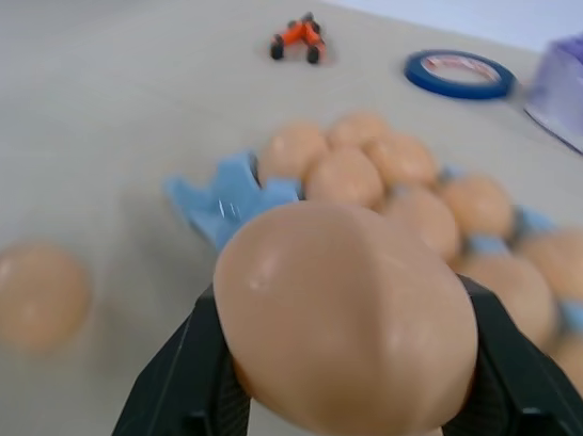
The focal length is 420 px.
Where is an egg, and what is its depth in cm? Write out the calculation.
Pixel: (345, 318)
Endpoints: (218, 309), (477, 335)
Span in pixels = sqrt((477 - 218)**2 + (335 - 309)**2) = 260 px
Real span ~ 4.3 cm
Depth = focal length * real span / span in pixels = 420 * 4.3 / 260 = 6.9 cm
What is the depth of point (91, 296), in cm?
20.0
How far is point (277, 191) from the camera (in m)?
0.216
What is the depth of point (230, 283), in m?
0.072
